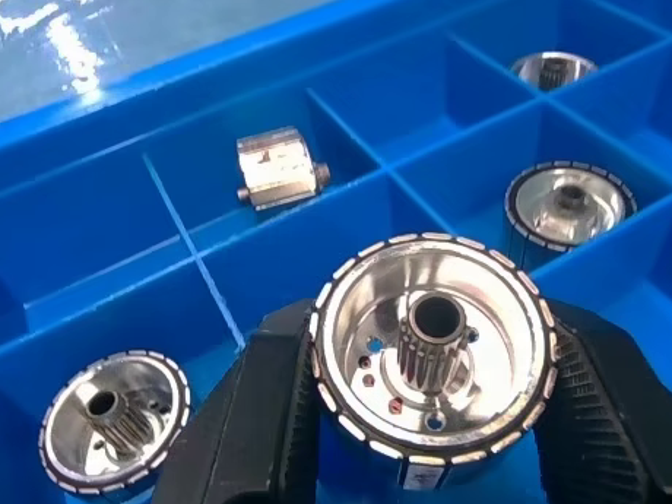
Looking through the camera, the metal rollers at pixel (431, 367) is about 8.0 cm away.
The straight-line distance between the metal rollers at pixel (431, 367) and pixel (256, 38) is 11.5 cm.
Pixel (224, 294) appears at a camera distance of 14.2 cm.
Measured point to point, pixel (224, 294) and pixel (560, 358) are 8.5 cm apart.
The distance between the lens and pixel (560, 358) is 8.2 cm.
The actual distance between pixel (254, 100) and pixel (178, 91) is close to 2.1 cm.
